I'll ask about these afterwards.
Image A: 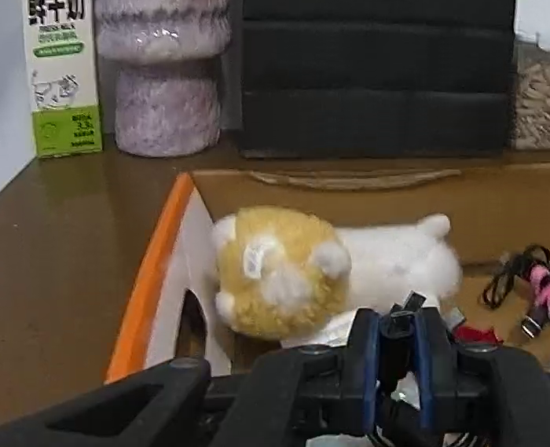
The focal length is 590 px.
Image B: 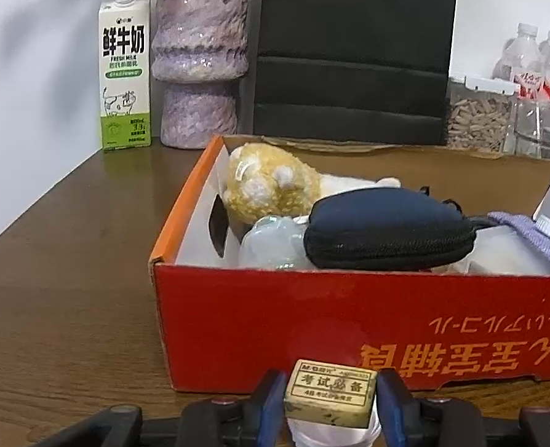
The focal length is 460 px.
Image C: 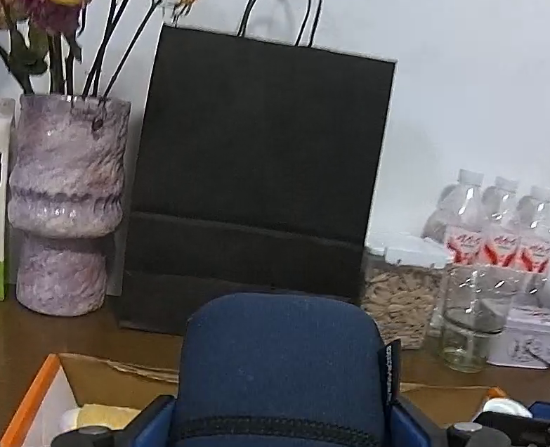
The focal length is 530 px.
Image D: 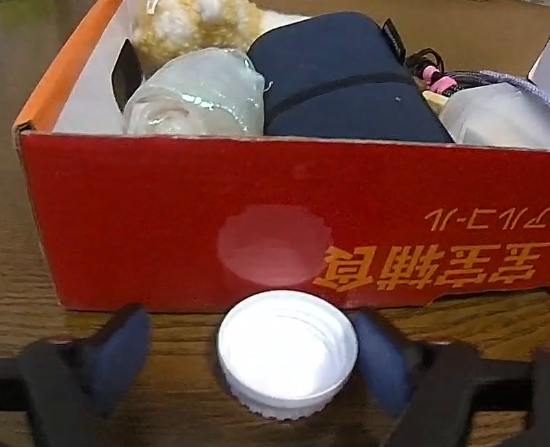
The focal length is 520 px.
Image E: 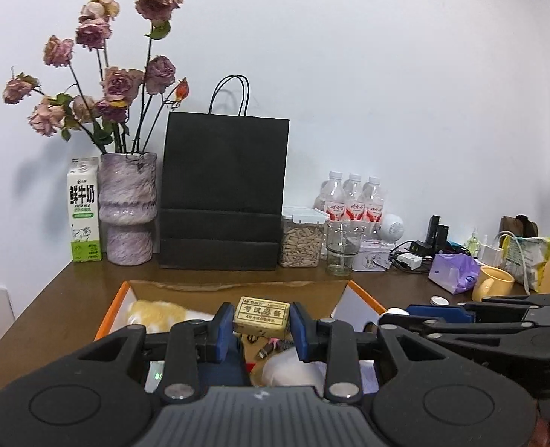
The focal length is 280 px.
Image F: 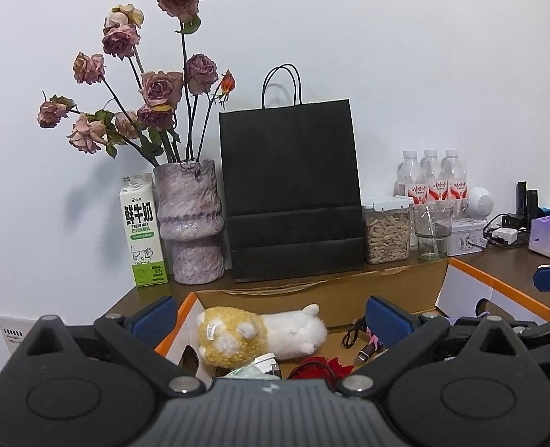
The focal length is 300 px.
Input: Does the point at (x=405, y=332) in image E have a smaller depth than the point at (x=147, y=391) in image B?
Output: Yes.
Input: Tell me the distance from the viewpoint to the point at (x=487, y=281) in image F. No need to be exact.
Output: 26 cm.
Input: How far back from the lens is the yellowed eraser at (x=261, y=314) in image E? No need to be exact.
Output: 13 cm.
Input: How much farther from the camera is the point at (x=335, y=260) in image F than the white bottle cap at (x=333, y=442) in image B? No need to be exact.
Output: 39 cm.
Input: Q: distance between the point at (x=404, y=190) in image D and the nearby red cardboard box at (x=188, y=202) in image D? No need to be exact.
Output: 6 cm.
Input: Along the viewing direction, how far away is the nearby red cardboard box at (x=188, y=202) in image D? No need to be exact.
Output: 14 cm.
